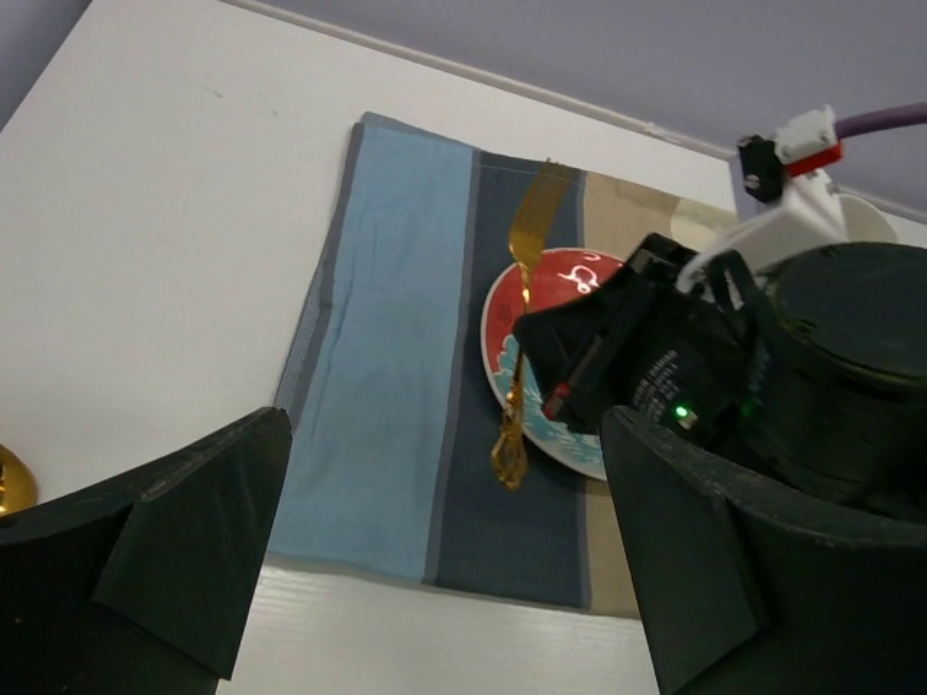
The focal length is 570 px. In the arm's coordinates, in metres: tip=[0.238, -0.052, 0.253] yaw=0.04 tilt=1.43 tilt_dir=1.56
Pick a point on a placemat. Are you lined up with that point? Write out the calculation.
Placemat: at (394, 493)
Where the gripper would land if lowered straight down: (353, 568)
Error right in the image ≈ 0.023 m
Error up in the image ≈ 0.049 m
Image right, in the arm's axes = (cos(yaw), sin(yaw)) = (cos(0.04), sin(0.04)) = (0.999, 0.040)
Image up, in the arm's axes = (-sin(yaw), cos(yaw)) = (-0.040, 0.999)
Move = error right × image right + error up × image up = 0.023 × (0.999, 0.040) + 0.049 × (-0.040, 0.999) = (0.021, 0.050) m
Target = tip + move = (0.238, -0.052) + (0.021, 0.050) = (0.259, -0.002) m
Distance to move = √(0.021² + 0.050²) = 0.054 m
Lined up (within 0.02 m)? 0.054 ≥ 0.02, so no
